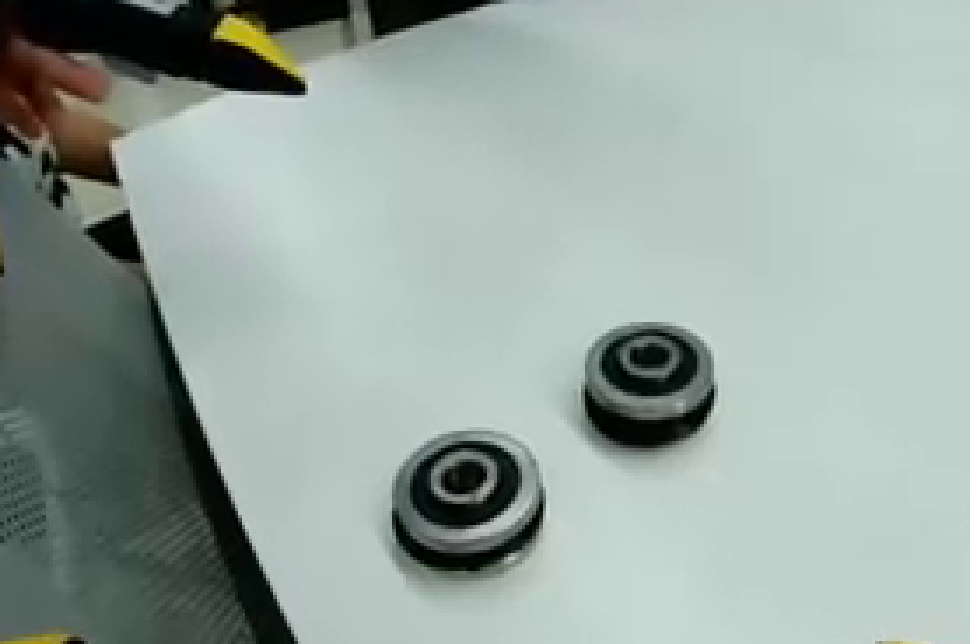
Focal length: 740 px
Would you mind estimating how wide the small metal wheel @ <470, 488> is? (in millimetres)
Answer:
42 millimetres
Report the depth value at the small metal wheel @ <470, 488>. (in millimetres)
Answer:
200 millimetres
